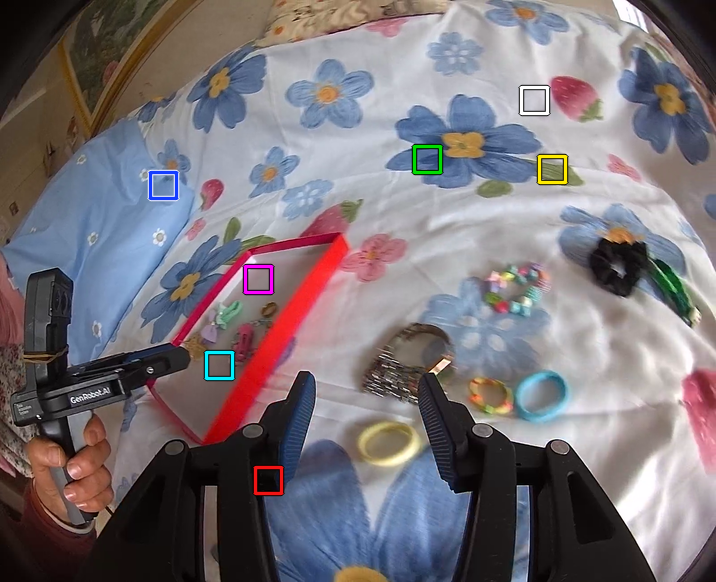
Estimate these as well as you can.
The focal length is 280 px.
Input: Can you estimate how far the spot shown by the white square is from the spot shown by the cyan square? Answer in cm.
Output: 68.6 centimeters.
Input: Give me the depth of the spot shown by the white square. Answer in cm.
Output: 34.1 centimeters.
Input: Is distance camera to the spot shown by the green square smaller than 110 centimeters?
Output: Yes.
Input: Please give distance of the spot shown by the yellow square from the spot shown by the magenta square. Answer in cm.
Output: 49.1 centimeters.
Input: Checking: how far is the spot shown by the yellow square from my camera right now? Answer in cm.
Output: 31.4 centimeters.
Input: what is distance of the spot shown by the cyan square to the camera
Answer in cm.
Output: 29.3 centimeters.
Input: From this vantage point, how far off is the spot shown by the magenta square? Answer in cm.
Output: 39.9 centimeters.
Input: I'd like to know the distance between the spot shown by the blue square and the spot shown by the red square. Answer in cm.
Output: 96.4 centimeters.
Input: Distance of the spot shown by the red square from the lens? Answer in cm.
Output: 6.0 centimeters.
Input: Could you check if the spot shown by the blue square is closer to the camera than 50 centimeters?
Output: No.
